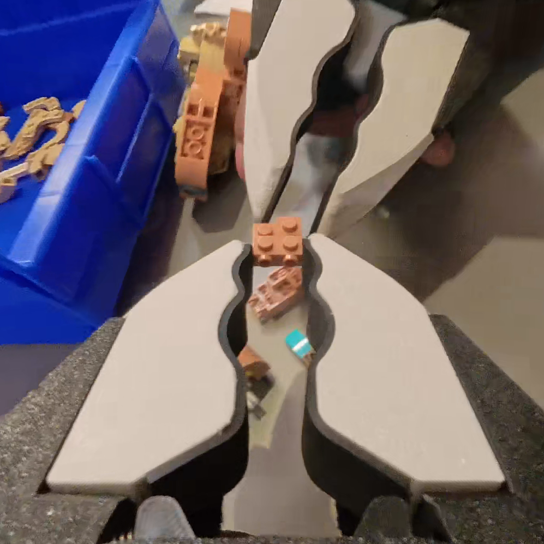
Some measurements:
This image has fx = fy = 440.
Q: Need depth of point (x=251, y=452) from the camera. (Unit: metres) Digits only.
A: 0.182
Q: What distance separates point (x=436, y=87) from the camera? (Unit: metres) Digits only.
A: 0.154
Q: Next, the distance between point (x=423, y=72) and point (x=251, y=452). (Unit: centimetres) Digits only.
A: 16.0
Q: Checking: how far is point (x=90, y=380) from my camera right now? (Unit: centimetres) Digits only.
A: 8.0
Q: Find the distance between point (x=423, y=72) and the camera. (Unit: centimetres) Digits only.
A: 15.5
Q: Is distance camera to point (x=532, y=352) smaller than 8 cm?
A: no
